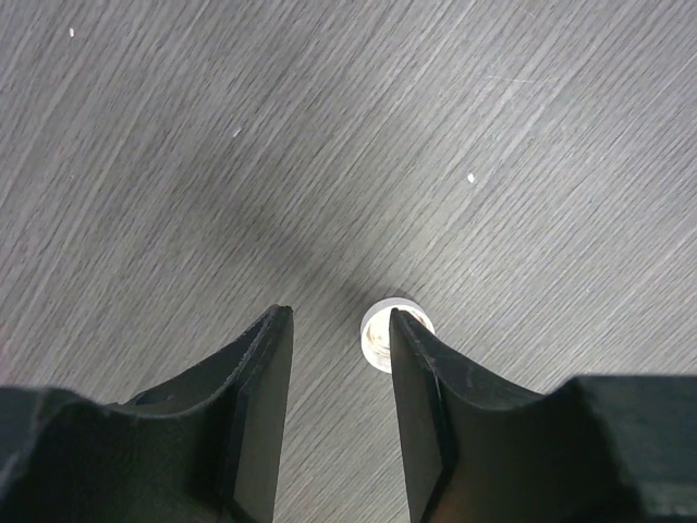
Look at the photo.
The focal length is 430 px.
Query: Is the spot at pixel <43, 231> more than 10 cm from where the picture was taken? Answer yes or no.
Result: Yes.
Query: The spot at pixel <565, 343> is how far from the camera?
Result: 19.0 cm, roughly.
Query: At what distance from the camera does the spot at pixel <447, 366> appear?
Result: I'd say 9.2 cm.
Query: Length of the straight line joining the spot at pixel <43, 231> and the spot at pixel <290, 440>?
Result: About 13.8 cm apart.
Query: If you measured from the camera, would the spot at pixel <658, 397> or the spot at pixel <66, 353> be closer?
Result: I'd say the spot at pixel <658, 397>.
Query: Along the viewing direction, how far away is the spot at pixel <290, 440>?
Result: 20.1 cm.
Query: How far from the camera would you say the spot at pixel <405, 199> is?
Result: 16.8 cm, roughly.
